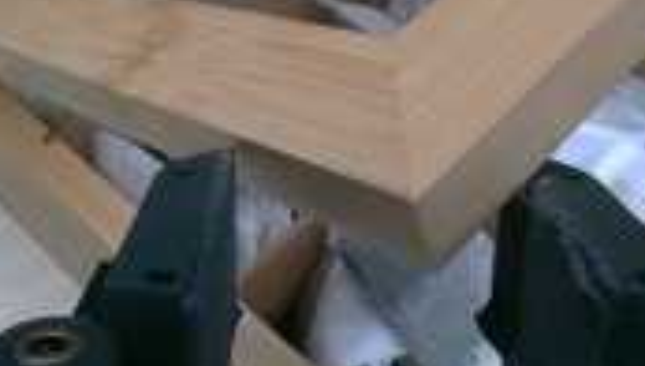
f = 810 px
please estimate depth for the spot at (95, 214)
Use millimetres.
I'd say 204 millimetres.
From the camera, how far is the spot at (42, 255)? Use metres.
0.284 metres from the camera.
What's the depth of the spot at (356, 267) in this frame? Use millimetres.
I'd estimate 205 millimetres.
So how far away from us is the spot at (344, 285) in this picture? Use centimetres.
About 20.5 centimetres.
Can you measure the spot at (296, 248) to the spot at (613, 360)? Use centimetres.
That's roughly 13.6 centimetres.
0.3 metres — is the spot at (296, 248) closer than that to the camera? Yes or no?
yes
